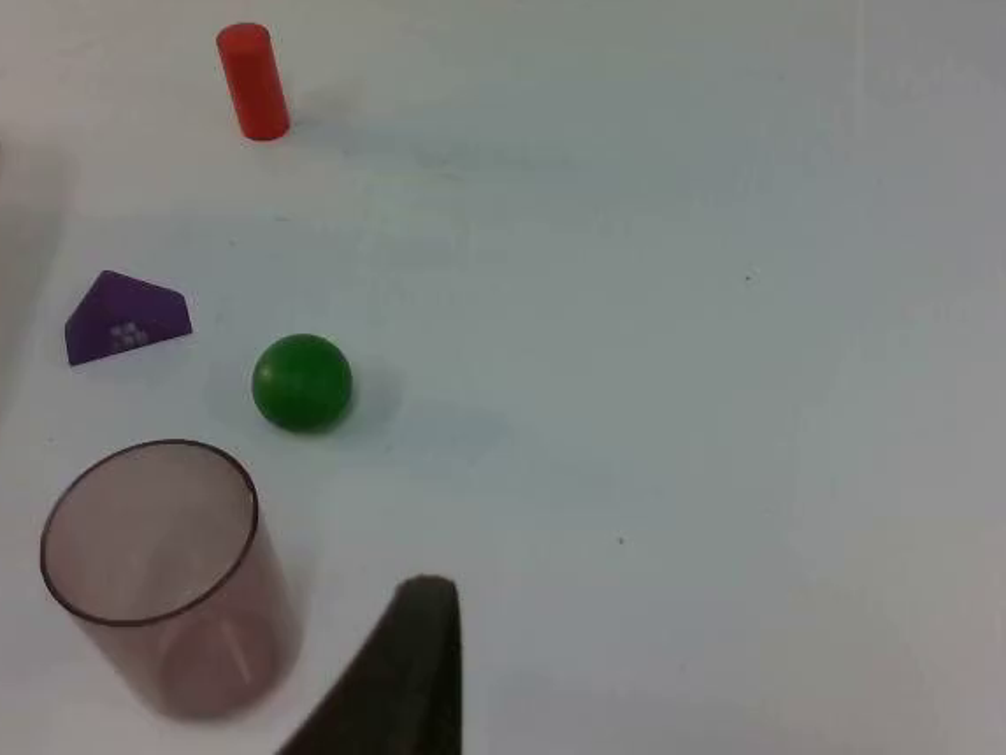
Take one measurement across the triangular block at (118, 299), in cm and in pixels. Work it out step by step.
Physical size: about 4.0 cm
Edge pixels: (110, 270), (132, 350)
Apparent size = sqrt((132 - 110)^2 + (350 - 270)^2) = 83 px
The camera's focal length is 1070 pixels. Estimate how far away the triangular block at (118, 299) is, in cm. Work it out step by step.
Distance from the camera = focal length * physical size / apparent size = 1070 * 4.0 / 83 = 51.6 cm
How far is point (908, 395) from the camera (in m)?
0.499
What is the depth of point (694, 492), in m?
0.466
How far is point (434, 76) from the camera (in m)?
0.677
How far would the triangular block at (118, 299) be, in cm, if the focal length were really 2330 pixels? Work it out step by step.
Distance from the camera = focal length * physical size / apparent size = 2330 * 4.0 / 83 = 112.3 cm
